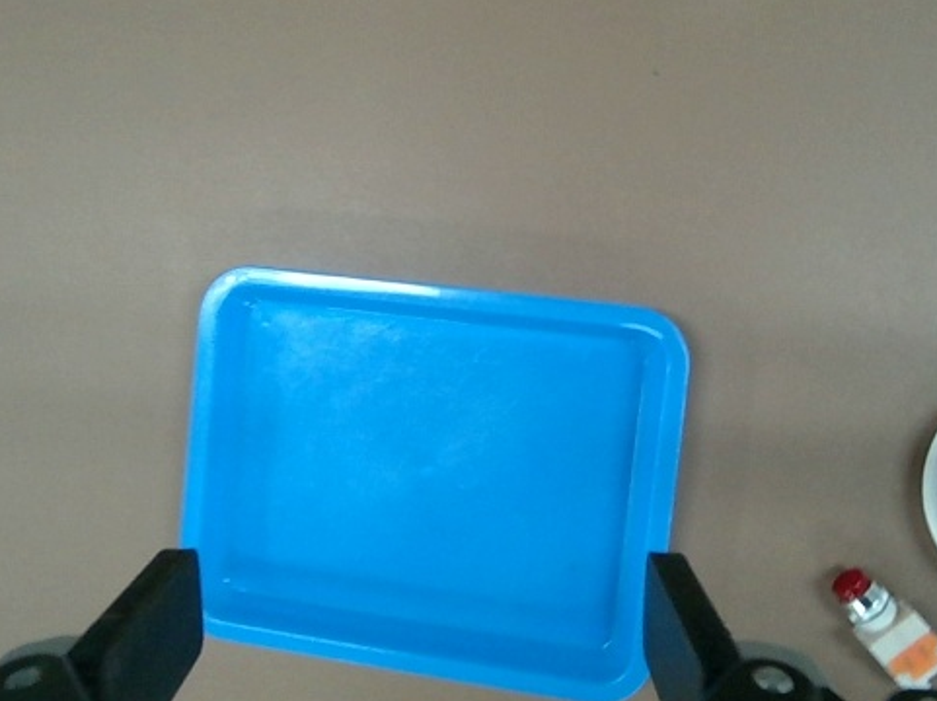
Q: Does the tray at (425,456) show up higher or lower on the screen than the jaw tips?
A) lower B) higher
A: B)
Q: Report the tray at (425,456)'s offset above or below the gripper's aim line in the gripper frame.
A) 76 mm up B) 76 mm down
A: B)
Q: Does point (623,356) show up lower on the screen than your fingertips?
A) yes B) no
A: B)
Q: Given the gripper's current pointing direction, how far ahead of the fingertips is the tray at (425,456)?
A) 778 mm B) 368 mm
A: B)
